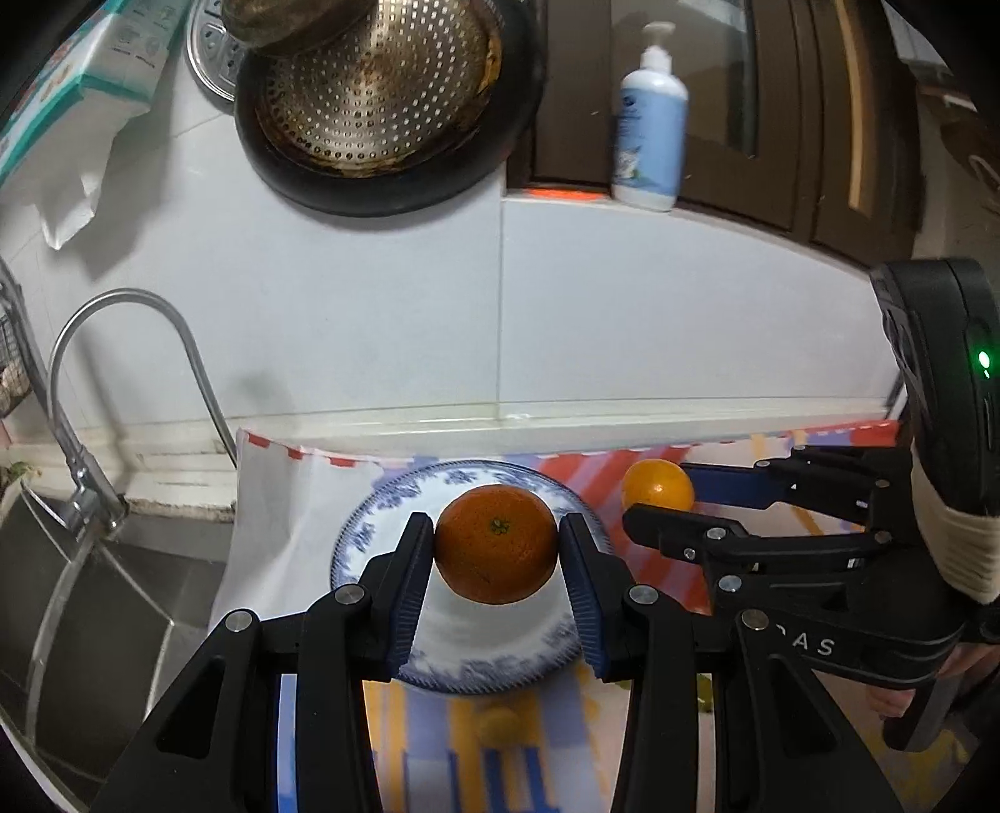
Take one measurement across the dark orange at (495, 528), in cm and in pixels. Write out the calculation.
True size ≈ 3.9 cm
Edges: (495, 484), (495, 605)
Size in the image = 605 - 484 = 121 px
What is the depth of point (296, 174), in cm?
19.4
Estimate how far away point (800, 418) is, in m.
0.398
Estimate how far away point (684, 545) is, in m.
0.122
